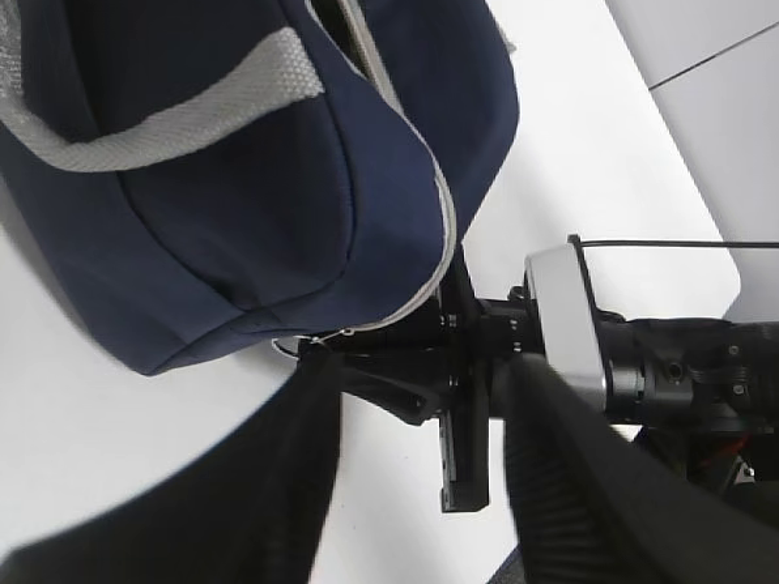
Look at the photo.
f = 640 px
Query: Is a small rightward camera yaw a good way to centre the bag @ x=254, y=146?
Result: No.
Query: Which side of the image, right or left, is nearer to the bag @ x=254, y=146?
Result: Left.
